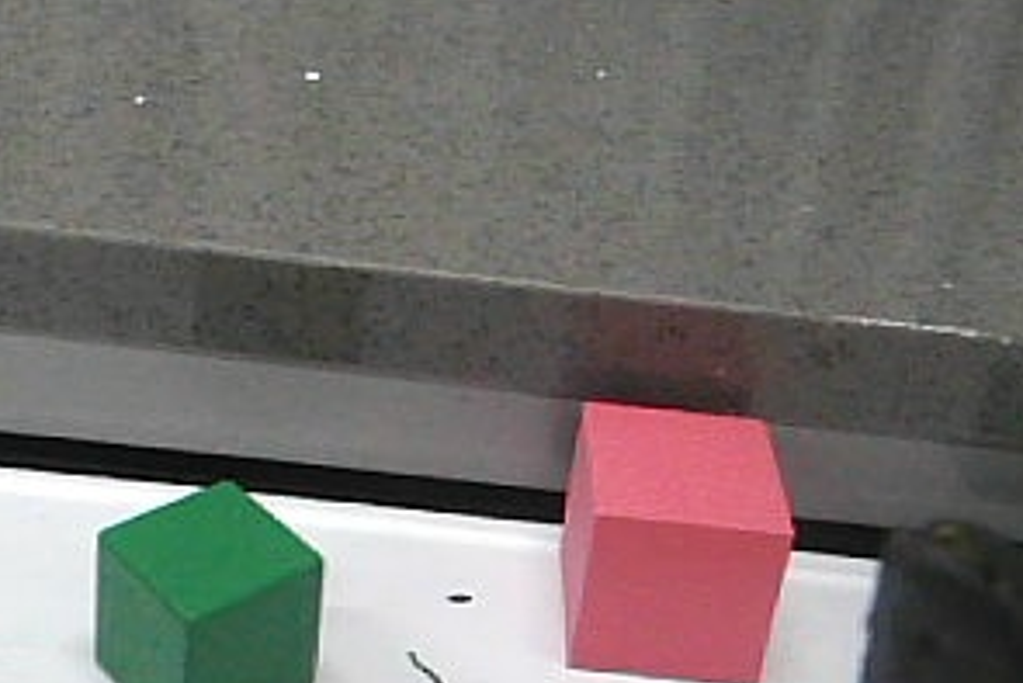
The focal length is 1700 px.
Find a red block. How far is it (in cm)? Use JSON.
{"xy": [674, 511], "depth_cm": 50.8}
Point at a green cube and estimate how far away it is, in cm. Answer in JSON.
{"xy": [213, 594], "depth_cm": 47.3}
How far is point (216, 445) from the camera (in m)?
0.595
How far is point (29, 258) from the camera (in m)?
0.560
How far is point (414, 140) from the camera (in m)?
0.642
